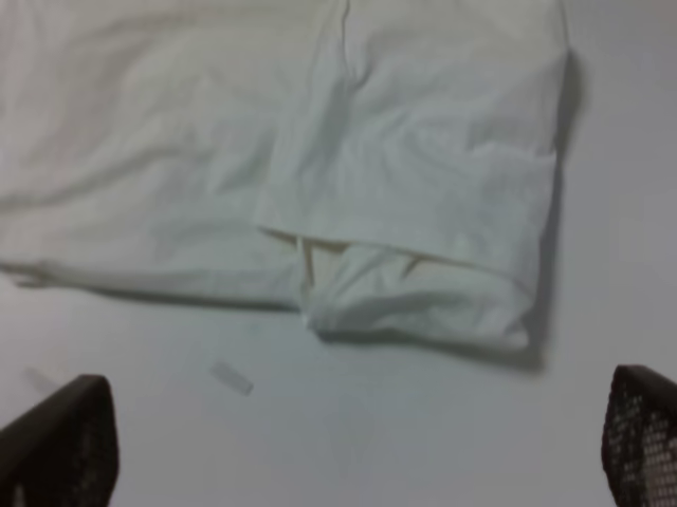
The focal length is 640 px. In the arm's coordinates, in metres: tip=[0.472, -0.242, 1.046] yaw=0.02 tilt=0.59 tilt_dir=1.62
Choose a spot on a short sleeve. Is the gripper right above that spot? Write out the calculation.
Short sleeve: at (316, 157)
Going straight down, the gripper lands at: (351, 396)
Error right in the image ~ -0.023 m
Error up in the image ~ 0.164 m
Image right, in the arm's axes = (cos(yaw), sin(yaw)) = (cos(0.02), sin(0.02)) = (1.000, 0.020)
Image up, in the arm's axes = (-sin(yaw), cos(yaw)) = (-0.020, 1.000)
Move = error right * image right + error up * image up = -0.023 * (1.000, 0.020) + 0.164 * (-0.020, 1.000) = (-0.026, 0.164) m
Target = tip + move = (0.472, -0.242) + (-0.026, 0.164) = (0.446, -0.078) m
Distance to move = sqrt((-0.026)**2 + 0.164**2) = 0.166 m
Lined up (within 0.02 m)? 0.166 >= 0.02, so no
